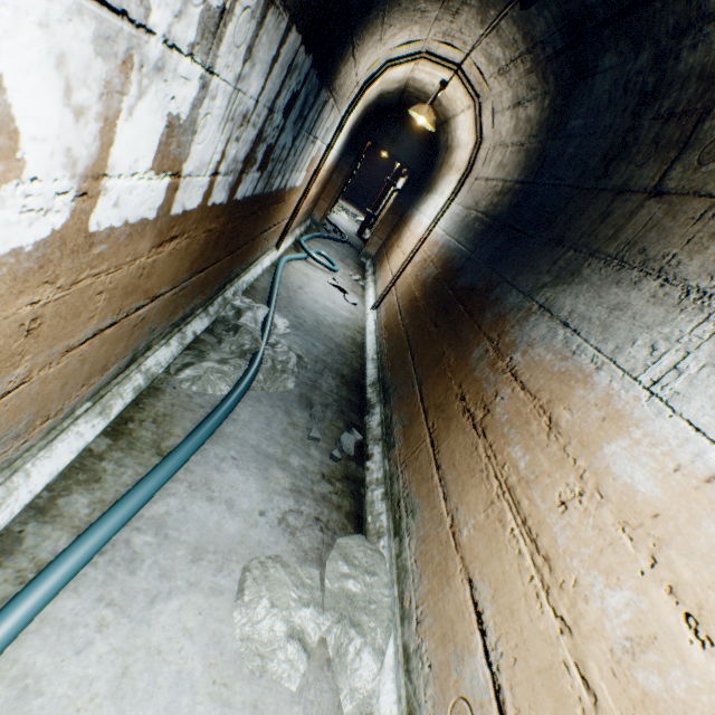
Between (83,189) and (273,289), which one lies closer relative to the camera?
(83,189)

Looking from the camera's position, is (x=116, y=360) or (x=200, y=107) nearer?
(x=200, y=107)

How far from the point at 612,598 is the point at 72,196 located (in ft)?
5.69

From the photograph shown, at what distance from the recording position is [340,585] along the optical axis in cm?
178

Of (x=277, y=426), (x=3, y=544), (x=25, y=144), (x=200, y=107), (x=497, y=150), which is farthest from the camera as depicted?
(x=497, y=150)

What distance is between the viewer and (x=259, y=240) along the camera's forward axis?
3.56 meters

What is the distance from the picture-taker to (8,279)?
791mm

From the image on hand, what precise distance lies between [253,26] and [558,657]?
2176 mm

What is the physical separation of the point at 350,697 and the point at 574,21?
149 inches

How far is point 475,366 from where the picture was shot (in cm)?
220

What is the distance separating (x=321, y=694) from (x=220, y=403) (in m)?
1.49

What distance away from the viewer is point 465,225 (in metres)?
3.75

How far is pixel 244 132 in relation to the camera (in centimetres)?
161

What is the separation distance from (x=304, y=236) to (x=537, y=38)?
4604mm

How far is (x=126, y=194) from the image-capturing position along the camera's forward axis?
3.39ft

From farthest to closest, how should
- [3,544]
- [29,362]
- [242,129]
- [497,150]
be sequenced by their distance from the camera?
[497,150], [242,129], [3,544], [29,362]

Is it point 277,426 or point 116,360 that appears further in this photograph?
point 277,426

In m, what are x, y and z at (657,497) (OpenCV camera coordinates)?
(0.86, 0.40, 1.02)

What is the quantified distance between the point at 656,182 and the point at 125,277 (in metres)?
2.28

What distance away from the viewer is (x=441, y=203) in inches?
203

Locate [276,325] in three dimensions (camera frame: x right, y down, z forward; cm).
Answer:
(-80, -31, 351)

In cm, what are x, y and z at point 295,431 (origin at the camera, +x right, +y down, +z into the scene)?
(-44, 52, 252)

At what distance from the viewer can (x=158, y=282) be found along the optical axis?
163 cm
